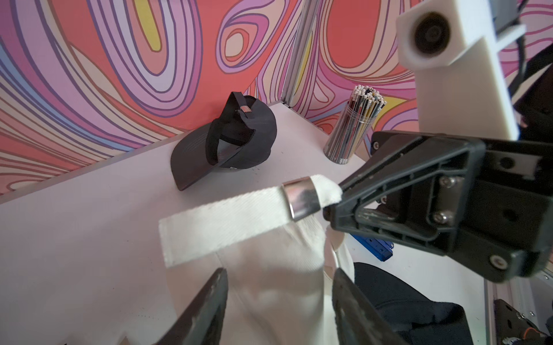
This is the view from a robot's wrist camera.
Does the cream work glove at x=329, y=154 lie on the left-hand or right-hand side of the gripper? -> The camera can't see the cream work glove from here.
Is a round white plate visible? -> no
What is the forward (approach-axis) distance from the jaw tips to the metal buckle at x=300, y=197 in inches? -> Still 0.7in.
